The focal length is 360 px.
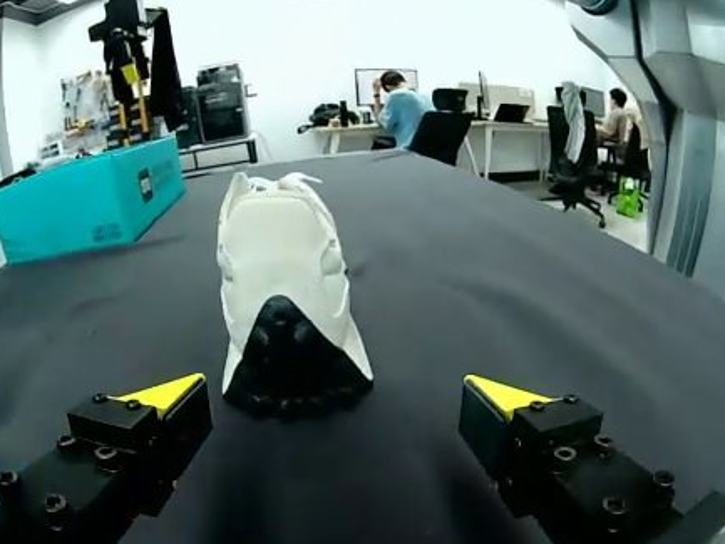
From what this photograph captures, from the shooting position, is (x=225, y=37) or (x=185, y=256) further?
(x=225, y=37)

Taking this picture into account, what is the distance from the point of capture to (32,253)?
0.403 meters

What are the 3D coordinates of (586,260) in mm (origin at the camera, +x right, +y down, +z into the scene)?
(253, -9, 340)

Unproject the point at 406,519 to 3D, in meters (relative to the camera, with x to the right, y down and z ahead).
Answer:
(0.021, 0.110, 0.128)

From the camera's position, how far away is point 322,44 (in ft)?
8.858

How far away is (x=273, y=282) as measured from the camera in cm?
16.1

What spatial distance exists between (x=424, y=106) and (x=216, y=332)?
235.8 cm

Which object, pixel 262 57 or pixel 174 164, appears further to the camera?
pixel 262 57

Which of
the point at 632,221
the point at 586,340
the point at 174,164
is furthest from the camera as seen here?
the point at 632,221

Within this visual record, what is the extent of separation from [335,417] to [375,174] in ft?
2.138

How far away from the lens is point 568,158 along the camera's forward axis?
2311 mm

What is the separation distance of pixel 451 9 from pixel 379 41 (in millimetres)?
897

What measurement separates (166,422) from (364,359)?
143 millimetres

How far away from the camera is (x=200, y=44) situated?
95.64 inches

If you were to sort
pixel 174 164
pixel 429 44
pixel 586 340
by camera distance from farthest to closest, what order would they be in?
1. pixel 429 44
2. pixel 174 164
3. pixel 586 340

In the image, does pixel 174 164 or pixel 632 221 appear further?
pixel 632 221

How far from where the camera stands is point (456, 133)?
2318mm

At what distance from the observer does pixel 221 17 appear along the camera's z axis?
2.371 meters

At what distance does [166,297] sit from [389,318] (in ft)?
0.708

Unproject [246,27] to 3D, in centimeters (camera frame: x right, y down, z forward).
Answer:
(-99.9, -216.7, 247.2)

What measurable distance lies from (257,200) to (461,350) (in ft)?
0.538

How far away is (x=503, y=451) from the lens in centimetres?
8.2

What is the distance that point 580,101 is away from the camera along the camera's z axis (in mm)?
2065
